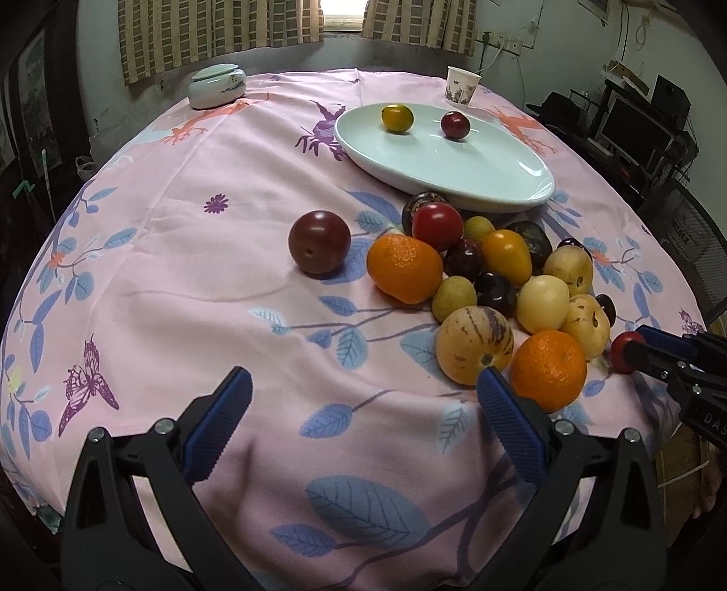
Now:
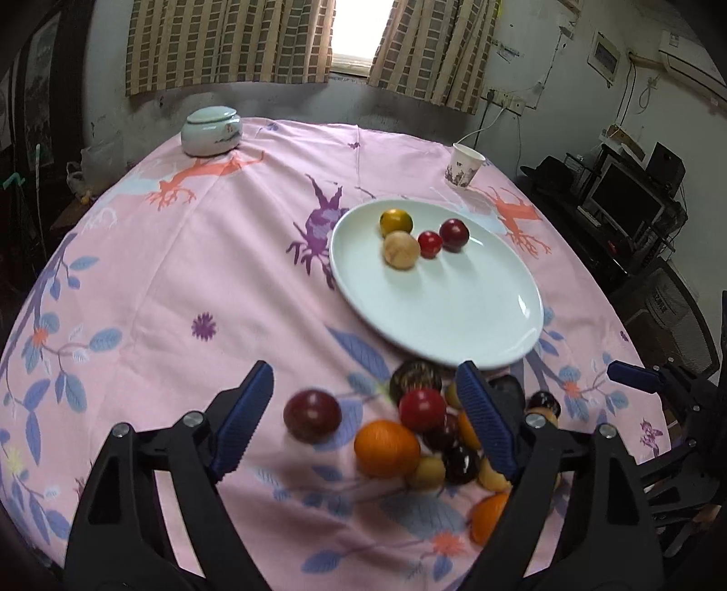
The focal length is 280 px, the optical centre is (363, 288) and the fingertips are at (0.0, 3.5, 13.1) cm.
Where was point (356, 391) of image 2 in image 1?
[367, 231]
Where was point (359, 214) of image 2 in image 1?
[362, 110]
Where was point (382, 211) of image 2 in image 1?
[383, 107]
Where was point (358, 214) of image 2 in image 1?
[361, 110]
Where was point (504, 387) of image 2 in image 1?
[526, 230]
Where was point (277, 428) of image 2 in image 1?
[282, 265]
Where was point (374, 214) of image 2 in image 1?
[376, 110]
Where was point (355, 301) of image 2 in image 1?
[359, 152]
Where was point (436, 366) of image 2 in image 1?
[448, 196]
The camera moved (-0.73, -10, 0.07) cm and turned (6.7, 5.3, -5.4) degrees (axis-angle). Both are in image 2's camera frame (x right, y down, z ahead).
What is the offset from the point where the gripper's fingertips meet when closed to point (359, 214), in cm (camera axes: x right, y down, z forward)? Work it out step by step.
Same point in image 1: (362, 110)
Lens distortion: too large to triangulate
Estimated depth ≈ 32.9 cm
Right of the camera ≈ -0.5 cm
Down from the camera ≈ -8.9 cm
Offset = (right, down, depth) − fingertips = (-0.5, -8.9, 32.9) − (0.0, 3.5, 13.1) = (-0.5, -12.4, 19.8) cm
Would closing now pinch that exact spot? no
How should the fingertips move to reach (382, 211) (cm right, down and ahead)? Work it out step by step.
Same point in image 1: (383, 107)
Lens distortion: too large to triangulate
Estimated depth ≈ 35.1 cm
Right of the camera ≈ 2.5 cm
Down from the camera ≈ -9.9 cm
Offset = (right, down, depth) − fingertips = (2.5, -9.9, 35.1) − (0.0, 3.5, 13.1) = (2.5, -13.4, 22.0) cm
Would closing now pinch that exact spot? no
